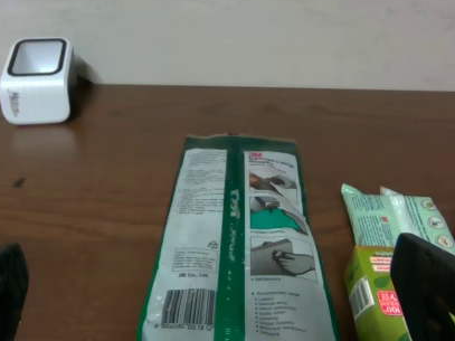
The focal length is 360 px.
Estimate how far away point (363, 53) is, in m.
0.592
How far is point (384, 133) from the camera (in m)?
0.496
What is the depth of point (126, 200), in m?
0.368
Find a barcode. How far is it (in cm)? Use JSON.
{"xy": [189, 303], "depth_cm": 25.4}
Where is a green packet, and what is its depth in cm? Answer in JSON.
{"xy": [388, 214], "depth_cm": 31.9}
